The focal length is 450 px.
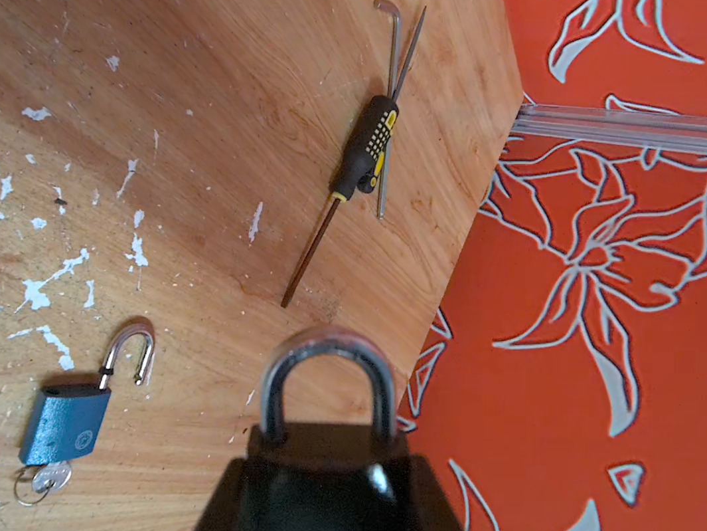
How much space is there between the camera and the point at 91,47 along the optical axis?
0.680 ft

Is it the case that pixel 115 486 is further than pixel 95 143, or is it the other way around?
pixel 115 486

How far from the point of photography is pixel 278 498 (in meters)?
0.085

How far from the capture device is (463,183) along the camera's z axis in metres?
0.607

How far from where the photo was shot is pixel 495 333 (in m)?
0.685

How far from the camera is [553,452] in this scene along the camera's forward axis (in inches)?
23.71

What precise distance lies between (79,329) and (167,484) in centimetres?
14.1

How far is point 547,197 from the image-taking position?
2.376ft

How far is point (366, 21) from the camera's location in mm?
367

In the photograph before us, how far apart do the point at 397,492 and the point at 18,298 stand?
0.719 feet

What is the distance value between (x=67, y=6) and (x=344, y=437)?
0.224 metres

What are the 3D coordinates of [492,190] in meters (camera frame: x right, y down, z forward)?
(0.233, -0.122, 0.771)

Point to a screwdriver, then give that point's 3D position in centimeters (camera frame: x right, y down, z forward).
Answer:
(368, 146), at (1.2, -9.6, 37.6)

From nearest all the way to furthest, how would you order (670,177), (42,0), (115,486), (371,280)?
(42,0) → (115,486) → (371,280) → (670,177)

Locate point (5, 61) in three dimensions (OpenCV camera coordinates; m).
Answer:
(-0.156, -0.085, 0.182)

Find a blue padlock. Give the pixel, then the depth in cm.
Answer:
(66,428), 24.0 cm

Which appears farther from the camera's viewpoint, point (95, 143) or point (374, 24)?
point (374, 24)

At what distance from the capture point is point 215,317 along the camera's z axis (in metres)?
0.322

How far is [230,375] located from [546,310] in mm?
486
